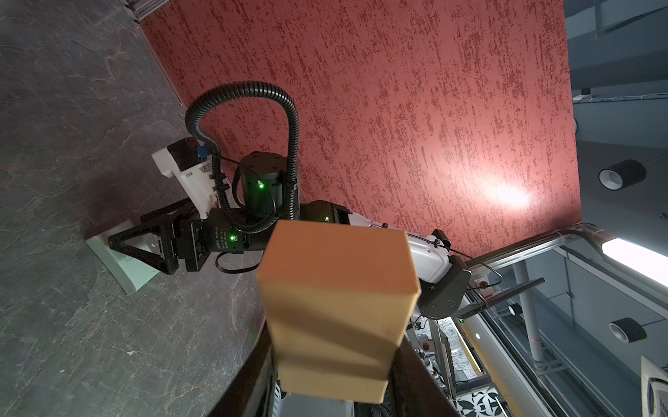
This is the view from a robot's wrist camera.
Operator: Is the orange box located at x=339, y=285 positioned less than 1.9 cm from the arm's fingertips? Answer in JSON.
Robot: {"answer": false}
